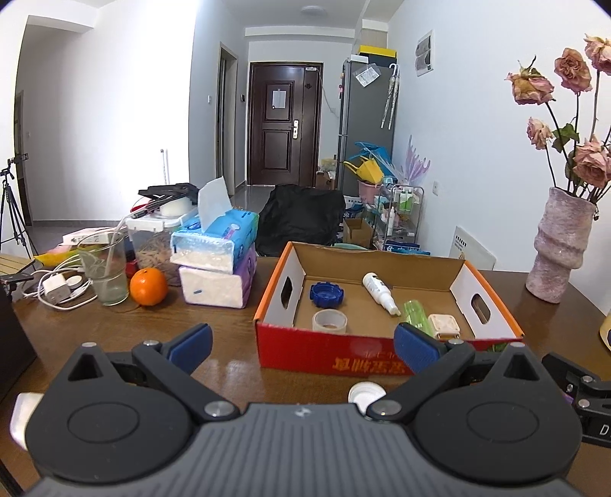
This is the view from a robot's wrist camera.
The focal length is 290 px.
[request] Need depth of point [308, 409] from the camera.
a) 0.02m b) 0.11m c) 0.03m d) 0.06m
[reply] d
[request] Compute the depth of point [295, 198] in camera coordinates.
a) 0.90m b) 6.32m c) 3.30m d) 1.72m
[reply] d
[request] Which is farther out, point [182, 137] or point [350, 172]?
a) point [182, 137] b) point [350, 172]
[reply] b
